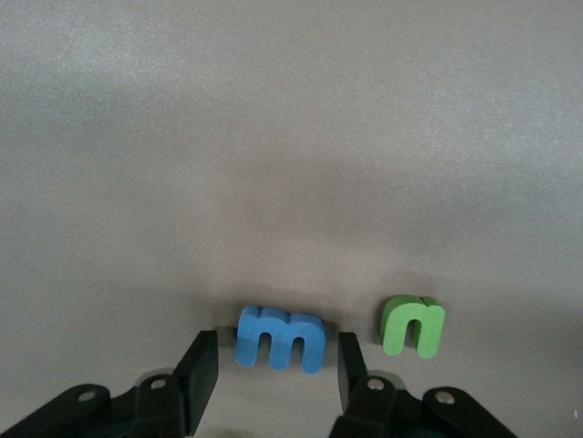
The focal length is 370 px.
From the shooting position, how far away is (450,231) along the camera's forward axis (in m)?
0.147

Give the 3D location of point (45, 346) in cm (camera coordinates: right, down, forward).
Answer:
(-10.6, 5.5, 16.1)

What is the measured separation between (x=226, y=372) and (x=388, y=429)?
0.089 metres

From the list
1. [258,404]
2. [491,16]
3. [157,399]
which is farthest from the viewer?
[258,404]

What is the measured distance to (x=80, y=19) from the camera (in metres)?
0.132

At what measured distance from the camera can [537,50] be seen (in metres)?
0.131

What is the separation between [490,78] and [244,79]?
8.9 cm

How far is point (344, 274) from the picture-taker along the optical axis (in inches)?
5.97

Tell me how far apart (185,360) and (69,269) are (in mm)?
63

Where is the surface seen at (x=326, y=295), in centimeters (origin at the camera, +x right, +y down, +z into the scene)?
(1.4, 3.2, 15.4)

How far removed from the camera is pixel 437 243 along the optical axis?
0.486 ft

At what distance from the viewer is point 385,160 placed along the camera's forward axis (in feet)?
0.462

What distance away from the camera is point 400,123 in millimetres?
138

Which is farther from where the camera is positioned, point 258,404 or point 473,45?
point 258,404

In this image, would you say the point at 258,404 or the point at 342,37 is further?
the point at 258,404

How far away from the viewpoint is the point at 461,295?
0.153m

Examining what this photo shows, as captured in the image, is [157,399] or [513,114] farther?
[513,114]

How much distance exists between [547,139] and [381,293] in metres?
0.087

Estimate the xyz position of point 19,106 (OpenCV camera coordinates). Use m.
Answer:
(-0.100, -0.041, 0.139)

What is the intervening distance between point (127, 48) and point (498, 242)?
0.520 ft

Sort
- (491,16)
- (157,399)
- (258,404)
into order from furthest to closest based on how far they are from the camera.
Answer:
1. (258,404)
2. (491,16)
3. (157,399)

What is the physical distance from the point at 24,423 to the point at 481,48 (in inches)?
7.11

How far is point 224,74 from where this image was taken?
0.135 m
